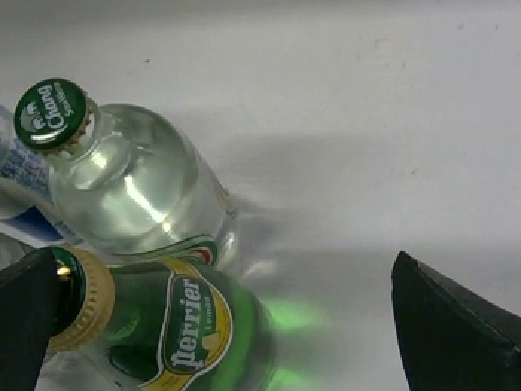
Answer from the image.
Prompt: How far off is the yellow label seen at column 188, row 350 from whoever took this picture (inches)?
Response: 8.1 inches

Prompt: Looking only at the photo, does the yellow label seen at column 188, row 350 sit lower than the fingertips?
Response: yes

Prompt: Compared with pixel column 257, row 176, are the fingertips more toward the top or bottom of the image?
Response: bottom

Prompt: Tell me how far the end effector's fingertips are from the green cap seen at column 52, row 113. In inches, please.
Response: 3.5 inches

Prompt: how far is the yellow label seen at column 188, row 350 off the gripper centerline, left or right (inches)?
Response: 0.6 inches left

